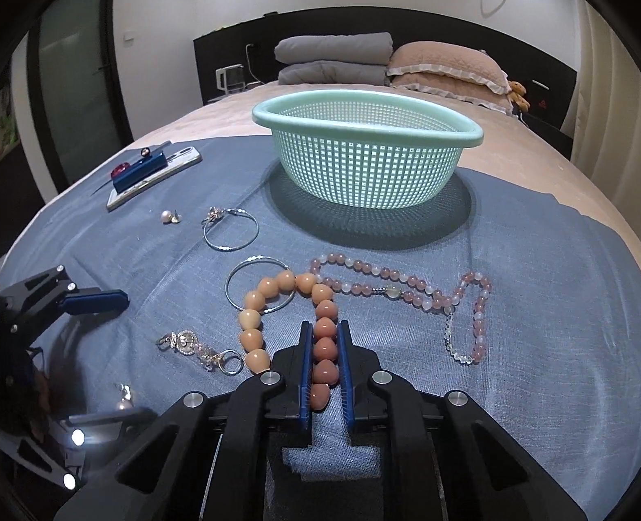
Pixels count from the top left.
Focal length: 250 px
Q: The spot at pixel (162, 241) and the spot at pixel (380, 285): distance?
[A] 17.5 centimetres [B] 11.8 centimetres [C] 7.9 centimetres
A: A
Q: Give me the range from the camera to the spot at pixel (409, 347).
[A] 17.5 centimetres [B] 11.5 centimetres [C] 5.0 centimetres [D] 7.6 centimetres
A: B
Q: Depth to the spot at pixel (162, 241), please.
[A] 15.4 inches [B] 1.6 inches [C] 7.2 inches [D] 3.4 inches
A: C
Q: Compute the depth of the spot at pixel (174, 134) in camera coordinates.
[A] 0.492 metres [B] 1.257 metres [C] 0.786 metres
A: A
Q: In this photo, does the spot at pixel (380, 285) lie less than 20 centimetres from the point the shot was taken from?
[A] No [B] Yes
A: B
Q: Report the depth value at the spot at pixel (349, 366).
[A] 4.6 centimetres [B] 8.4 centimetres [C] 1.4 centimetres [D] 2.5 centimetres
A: B
